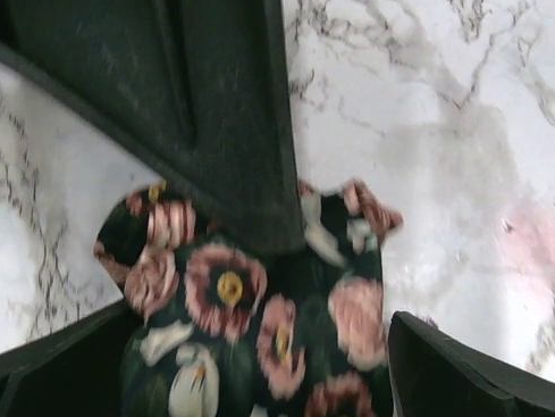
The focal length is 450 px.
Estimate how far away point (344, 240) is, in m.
0.110
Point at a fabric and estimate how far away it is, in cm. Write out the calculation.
Position in the image: (254, 375)
Edges: (134, 334), (385, 333)
Span in the image = sqrt((385 - 134)**2 + (334 - 333)**2) = 251 px
Real span ~ 6.0 cm
Depth = focal length * real span / span in the image = 450 * 6.0 / 251 = 10.8 cm
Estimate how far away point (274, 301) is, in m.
0.107
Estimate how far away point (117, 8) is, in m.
0.091
